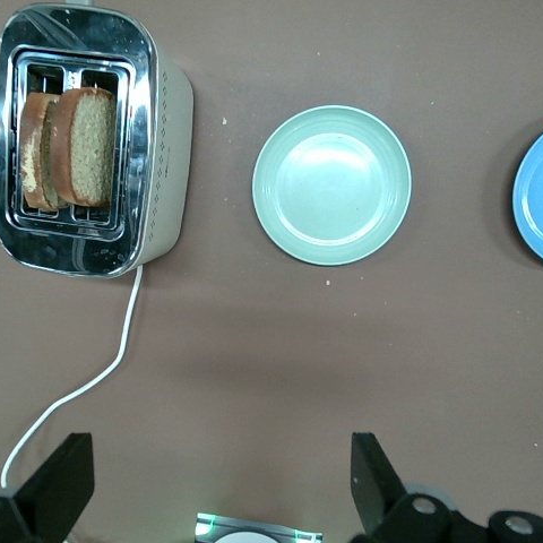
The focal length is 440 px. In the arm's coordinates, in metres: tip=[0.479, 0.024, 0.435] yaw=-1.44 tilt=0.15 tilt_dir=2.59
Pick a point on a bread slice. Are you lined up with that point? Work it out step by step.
Bread slice: pixel (83, 127)
Going straight down, the gripper lands at: (274, 255)
Gap right in the picture: about -0.157 m
Gap up in the picture: about 0.148 m
Picture right, in the arm's axes = (cos(yaw), sin(yaw)) = (cos(-1.44), sin(-1.44)) = (0.130, -0.991)
Picture up, in the arm's axes = (-sin(yaw), cos(yaw)) = (0.991, 0.130)
Move = gap right * picture right + gap up * picture up = -0.157 * (0.130, -0.991) + 0.148 * (0.991, 0.130) = (0.126, 0.175) m
Goal = tip + move = (0.479, 0.024) + (0.126, 0.175) = (0.605, 0.199) m
Distance to move = sqrt(0.126^2 + 0.175^2) = 0.216 m
Lined up (within 0.02 m)? 0.216 >= 0.02, so no
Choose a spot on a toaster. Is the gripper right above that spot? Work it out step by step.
Toaster: pixel (58, 48)
Going straight down, the gripper lands at: (274, 255)
Gap right in the picture: about -0.186 m
Gap up in the picture: about 0.221 m
Picture right, in the arm's axes = (cos(yaw), sin(yaw)) = (cos(-1.44), sin(-1.44)) = (0.130, -0.991)
Picture up, in the arm's axes = (-sin(yaw), cos(yaw)) = (0.991, 0.130)
Move = gap right * picture right + gap up * picture up = -0.186 * (0.130, -0.991) + 0.221 * (0.991, 0.130) = (0.195, 0.213) m
Goal = tip + move = (0.479, 0.024) + (0.195, 0.213) = (0.674, 0.237) m
Distance to move = sqrt(0.195^2 + 0.213^2) = 0.289 m
Lined up (within 0.02 m)? 0.289 >= 0.02, so no
